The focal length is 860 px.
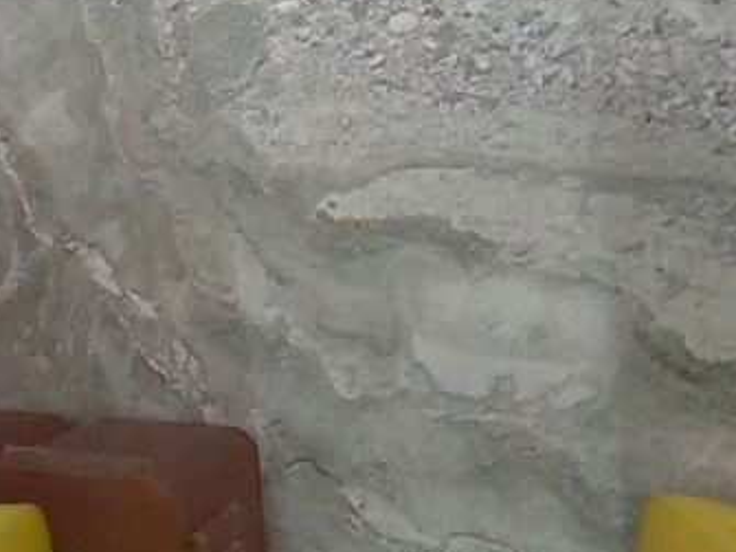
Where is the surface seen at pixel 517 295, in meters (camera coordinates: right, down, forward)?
(0.017, 0.002, 0.099)

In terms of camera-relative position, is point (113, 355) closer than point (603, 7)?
No

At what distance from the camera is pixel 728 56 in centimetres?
8.9

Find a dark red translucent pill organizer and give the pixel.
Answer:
(115, 546)

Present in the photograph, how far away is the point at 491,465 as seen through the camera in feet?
0.336

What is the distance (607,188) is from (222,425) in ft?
0.186

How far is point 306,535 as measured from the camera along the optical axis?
0.111 m

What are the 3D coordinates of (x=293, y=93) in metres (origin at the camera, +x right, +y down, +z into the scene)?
(-0.009, -0.023, 0.105)

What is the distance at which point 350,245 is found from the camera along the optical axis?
10.5 centimetres

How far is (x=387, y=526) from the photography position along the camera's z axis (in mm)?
108

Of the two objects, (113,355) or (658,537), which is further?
(113,355)

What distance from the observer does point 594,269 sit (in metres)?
0.096

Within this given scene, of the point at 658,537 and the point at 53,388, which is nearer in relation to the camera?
the point at 658,537

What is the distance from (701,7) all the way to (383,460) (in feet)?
0.206

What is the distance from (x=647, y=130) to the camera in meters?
0.092

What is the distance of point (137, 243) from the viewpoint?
0.375 ft
